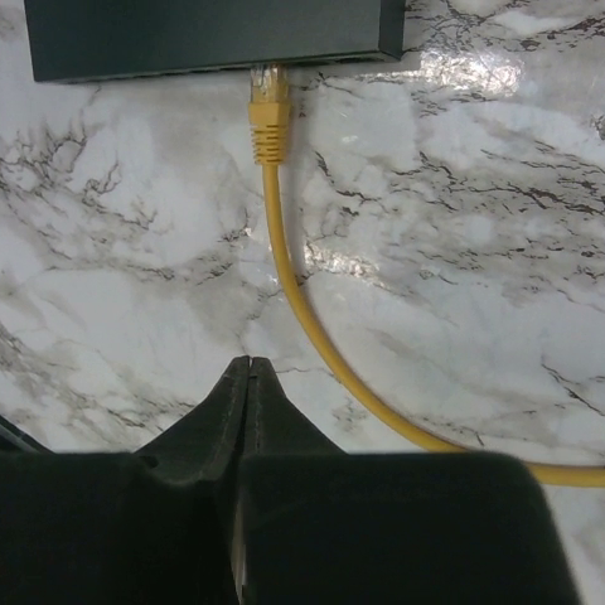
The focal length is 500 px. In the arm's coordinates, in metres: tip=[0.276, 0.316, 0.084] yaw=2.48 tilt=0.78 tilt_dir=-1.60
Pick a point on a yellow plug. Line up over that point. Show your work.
Yellow plug: pixel (270, 107)
Spot straight below the gripper: (339, 314)
Error right in the picture ≈ -0.019 m
Error up in the picture ≈ 0.080 m
Picture right, in the arm's axes = (cos(yaw), sin(yaw)) = (cos(2.48), sin(2.48)) = (-0.789, 0.614)
Picture up, in the arm's axes = (-sin(yaw), cos(yaw)) = (-0.614, -0.789)
Move = error right × picture right + error up × picture up = -0.019 × (-0.789, 0.614) + 0.080 × (-0.614, -0.789) = (-0.034, -0.075) m
Target = tip + move = (0.276, 0.316) + (-0.034, -0.075) = (0.242, 0.241) m
Distance to move = √((-0.034)² + (-0.075)²) = 0.082 m
Lined up already (within 0.02 m)? 0.082 ≥ 0.02, so no
